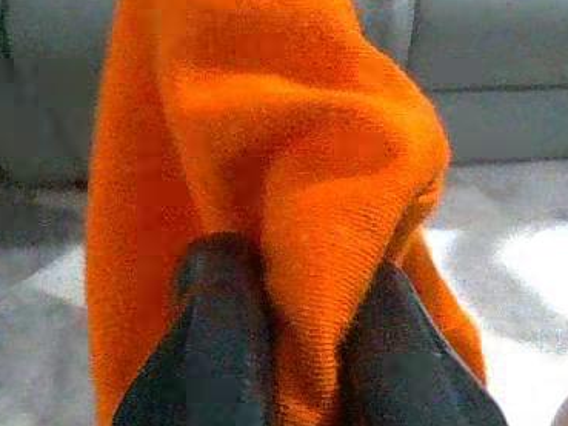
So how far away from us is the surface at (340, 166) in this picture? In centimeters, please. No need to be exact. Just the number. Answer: 8
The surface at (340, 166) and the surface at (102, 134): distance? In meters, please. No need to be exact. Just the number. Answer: 0.06
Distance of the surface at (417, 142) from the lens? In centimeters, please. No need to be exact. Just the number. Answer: 8
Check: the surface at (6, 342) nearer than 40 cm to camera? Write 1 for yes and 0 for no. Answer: 0
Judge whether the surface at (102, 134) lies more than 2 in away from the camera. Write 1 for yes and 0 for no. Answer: 1
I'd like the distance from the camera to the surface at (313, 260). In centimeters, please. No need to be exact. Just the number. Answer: 7
